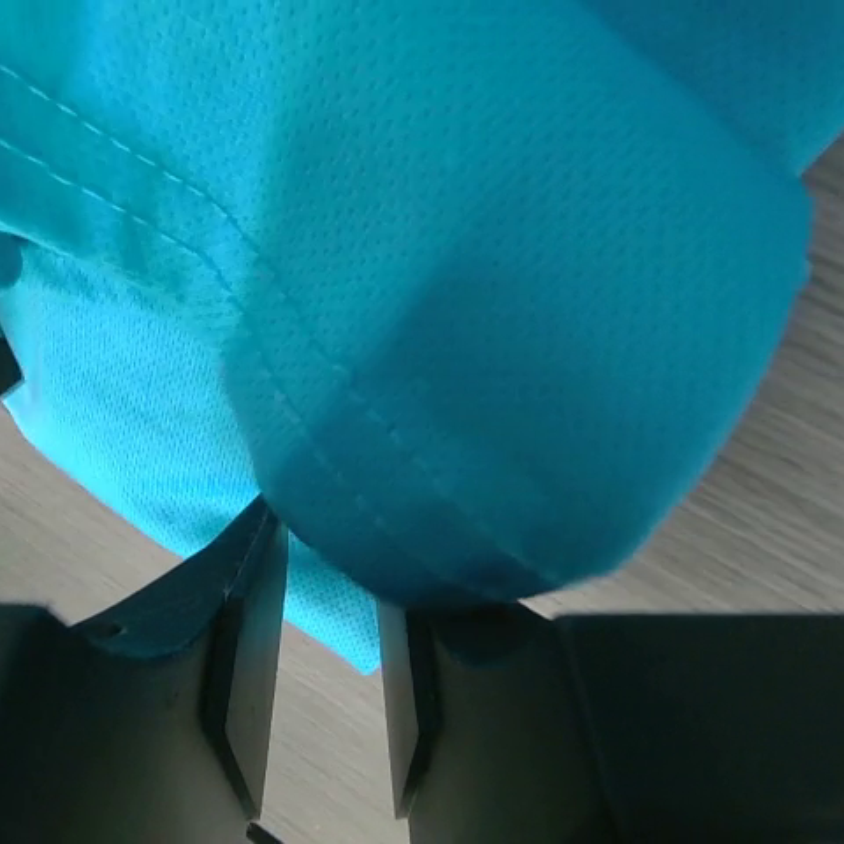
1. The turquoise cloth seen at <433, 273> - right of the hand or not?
yes
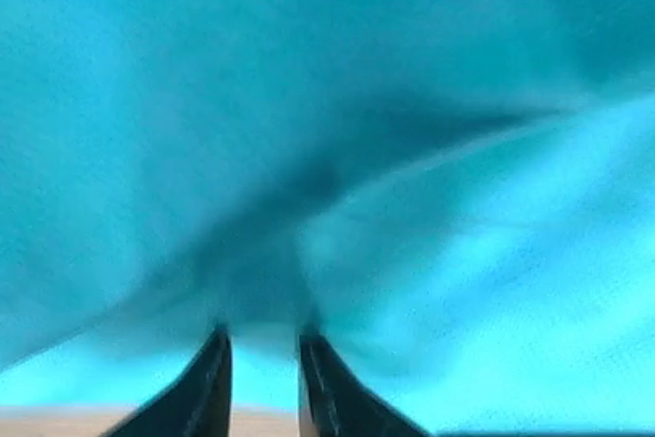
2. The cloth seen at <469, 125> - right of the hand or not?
yes
